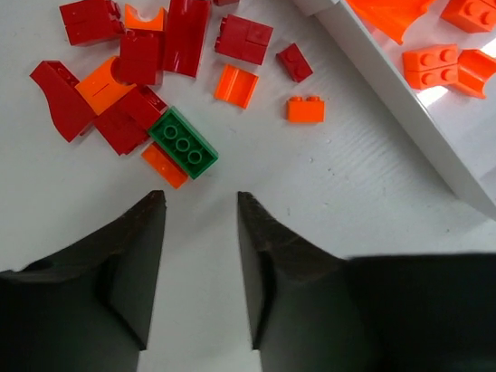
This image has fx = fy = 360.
fingertips to the green brick, forward component along the gripper's pointing direction only? Tell me briefly. Around 0.031 m to go.
Relative to my gripper, is the green brick on the left or the right? Tell me briefly. Hmm, left.
from the fingertips, is the small orange lego at (307, 109) under 0.031 m away
(Y/N) N.
